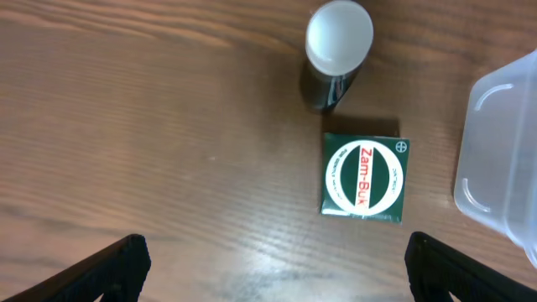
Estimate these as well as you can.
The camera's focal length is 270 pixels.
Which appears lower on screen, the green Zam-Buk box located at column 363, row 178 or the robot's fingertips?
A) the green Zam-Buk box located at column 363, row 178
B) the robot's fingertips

B) the robot's fingertips

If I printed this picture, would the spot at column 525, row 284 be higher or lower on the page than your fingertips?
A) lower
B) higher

A) lower

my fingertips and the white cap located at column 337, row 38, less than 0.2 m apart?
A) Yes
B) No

A) Yes

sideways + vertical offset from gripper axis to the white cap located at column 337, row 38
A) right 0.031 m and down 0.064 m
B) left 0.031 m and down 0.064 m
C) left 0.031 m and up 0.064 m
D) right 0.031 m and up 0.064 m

D) right 0.031 m and up 0.064 m

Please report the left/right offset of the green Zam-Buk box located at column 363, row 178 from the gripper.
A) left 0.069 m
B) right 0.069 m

B) right 0.069 m

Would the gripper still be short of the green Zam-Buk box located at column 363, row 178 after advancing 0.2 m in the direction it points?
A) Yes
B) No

B) No

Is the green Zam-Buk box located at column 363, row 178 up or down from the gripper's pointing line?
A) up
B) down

B) down

